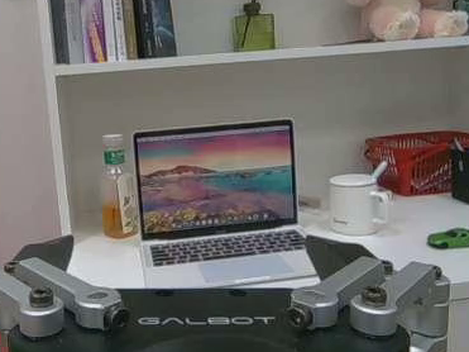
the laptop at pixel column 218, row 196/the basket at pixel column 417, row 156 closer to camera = The laptop
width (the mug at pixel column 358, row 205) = 3.8 inches
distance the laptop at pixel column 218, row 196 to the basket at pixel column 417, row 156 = 19.0 inches
